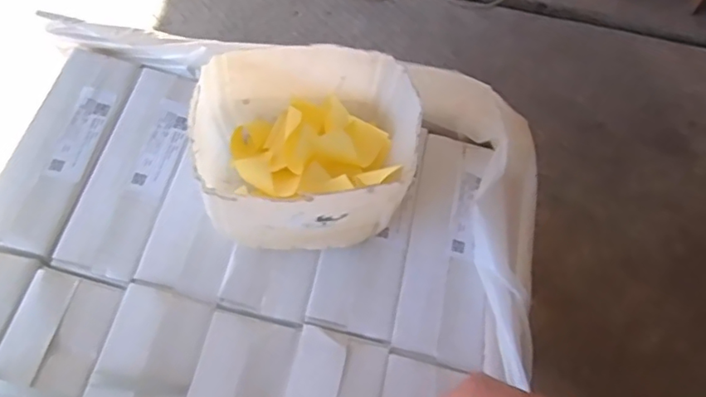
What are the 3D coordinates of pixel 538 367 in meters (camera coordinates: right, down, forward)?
(0.466, 0.428, 1.480)

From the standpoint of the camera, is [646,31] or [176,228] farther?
[646,31]

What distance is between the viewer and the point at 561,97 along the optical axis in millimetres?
1851

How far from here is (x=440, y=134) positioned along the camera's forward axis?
82.7 centimetres

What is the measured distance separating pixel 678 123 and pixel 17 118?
2.086 meters

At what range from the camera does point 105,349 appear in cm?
63.5

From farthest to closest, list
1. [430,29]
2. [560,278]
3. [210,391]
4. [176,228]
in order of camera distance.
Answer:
[430,29] > [560,278] > [176,228] > [210,391]

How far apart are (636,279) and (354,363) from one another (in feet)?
3.988

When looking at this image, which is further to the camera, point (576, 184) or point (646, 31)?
point (646, 31)

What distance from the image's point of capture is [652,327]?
154.6cm

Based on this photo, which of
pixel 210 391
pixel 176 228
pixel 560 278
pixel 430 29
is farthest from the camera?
pixel 430 29

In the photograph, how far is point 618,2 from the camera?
7.067 feet

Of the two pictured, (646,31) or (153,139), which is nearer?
(153,139)

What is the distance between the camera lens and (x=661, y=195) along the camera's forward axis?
1723 millimetres

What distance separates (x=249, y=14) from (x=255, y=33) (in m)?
0.086

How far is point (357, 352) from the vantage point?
669 millimetres

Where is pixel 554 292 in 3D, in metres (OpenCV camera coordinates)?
(0.531, 0.247, 1.546)

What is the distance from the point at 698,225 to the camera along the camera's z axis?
5.588ft

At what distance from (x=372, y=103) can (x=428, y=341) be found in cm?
31.2

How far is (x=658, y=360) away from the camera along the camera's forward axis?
4.957ft

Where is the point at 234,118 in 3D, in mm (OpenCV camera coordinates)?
(-158, -107, 747)

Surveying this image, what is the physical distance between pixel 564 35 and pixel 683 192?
2.179 ft

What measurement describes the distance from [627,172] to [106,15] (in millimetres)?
1803
